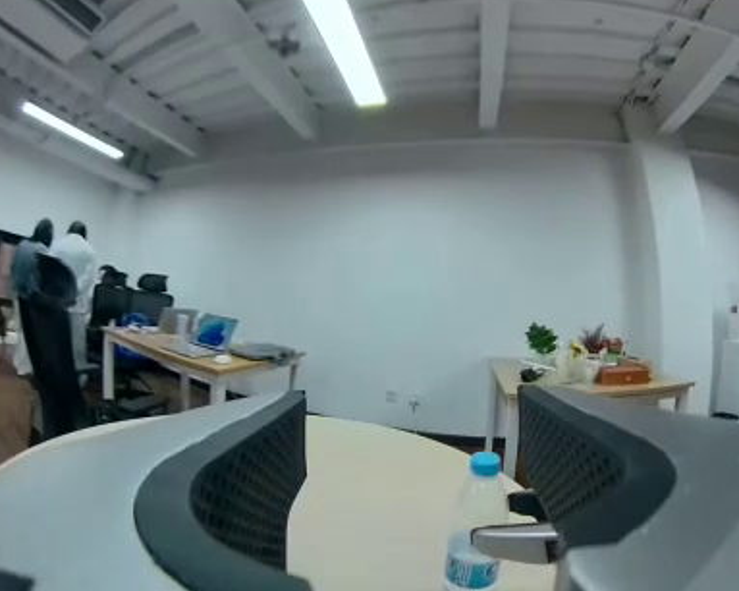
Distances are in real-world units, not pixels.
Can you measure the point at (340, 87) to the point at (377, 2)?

approx. 1.000 m

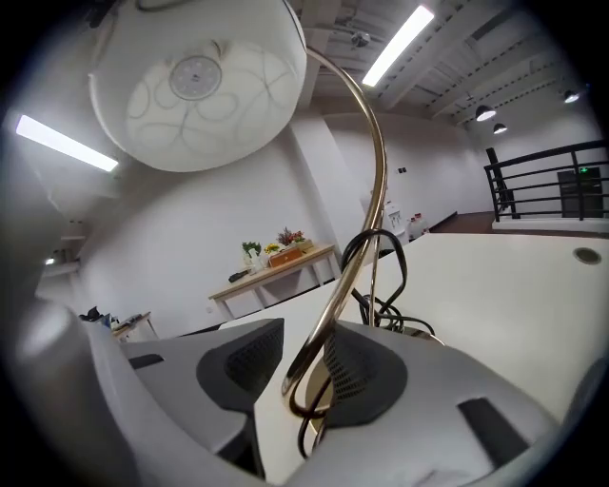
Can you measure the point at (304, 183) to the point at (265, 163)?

approx. 0.653 m

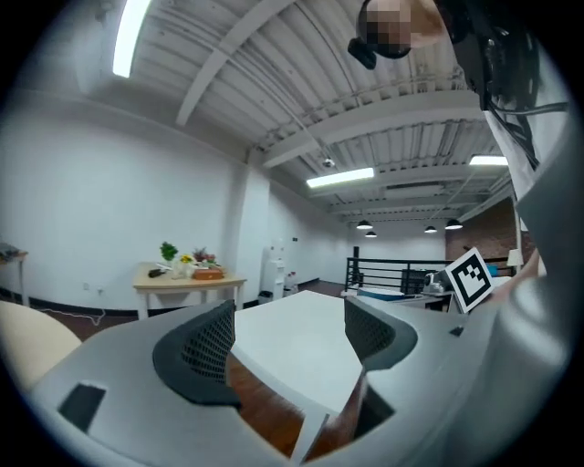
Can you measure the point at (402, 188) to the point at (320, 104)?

approx. 3.096 m

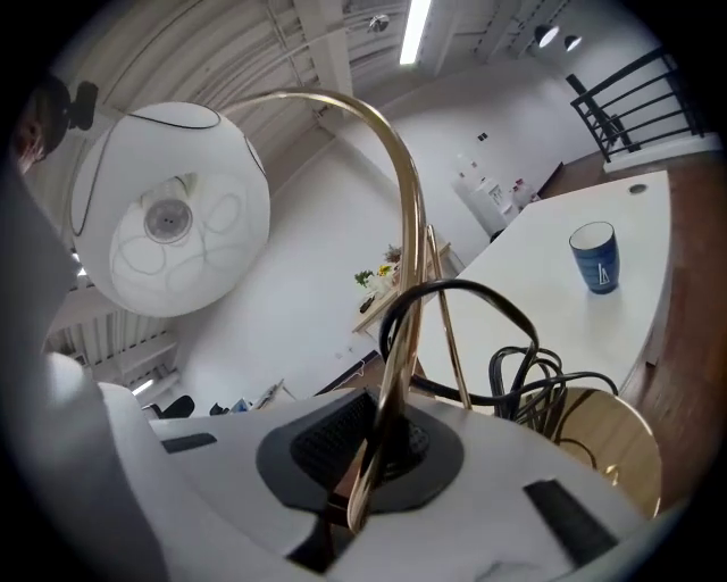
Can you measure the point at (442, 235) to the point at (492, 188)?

approx. 0.918 m

